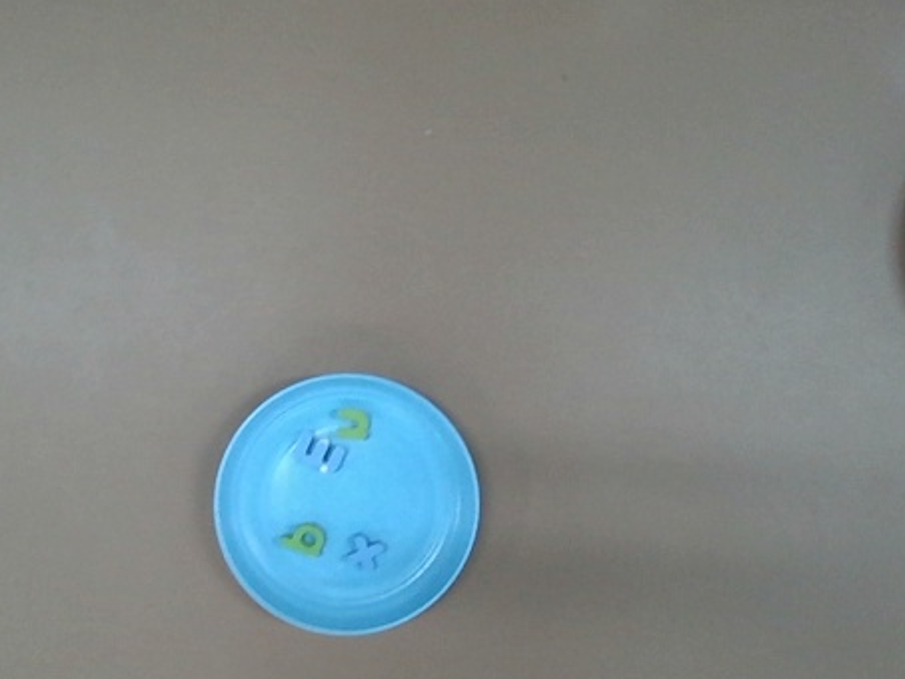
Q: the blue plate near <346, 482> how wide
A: 20.0 cm
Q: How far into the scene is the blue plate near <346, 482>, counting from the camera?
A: 60.6 cm
